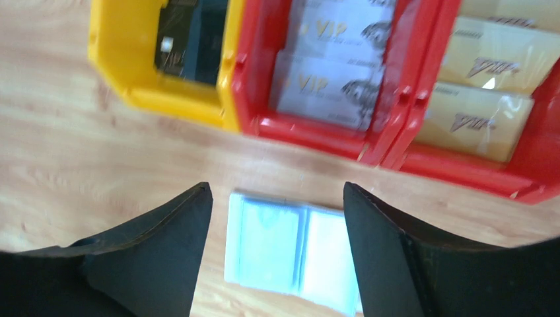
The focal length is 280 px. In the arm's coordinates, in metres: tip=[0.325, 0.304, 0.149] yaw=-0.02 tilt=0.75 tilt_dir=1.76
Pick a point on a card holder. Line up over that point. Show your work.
Card holder: pixel (290, 247)
Going straight down, the gripper lands at: (299, 155)
Gap right in the image ≈ -0.008 m
Gap up in the image ≈ -0.092 m
Image right, in the arm's axes = (cos(yaw), sin(yaw)) = (cos(-0.02), sin(-0.02)) = (1.000, -0.020)
Image up, in the arm's axes = (-sin(yaw), cos(yaw)) = (0.020, 1.000)
Move = gap right × image right + gap up × image up = -0.008 × (1.000, -0.020) + (-0.092) × (0.020, 1.000) = (-0.010, -0.092) m
Goal = tip + move = (0.325, 0.304) + (-0.010, -0.092) = (0.315, 0.212) m
Distance to move = √((-0.010)² + (-0.092)²) = 0.093 m
Lined up before moving (within 0.02 m)? 0.093 ≥ 0.02, so no
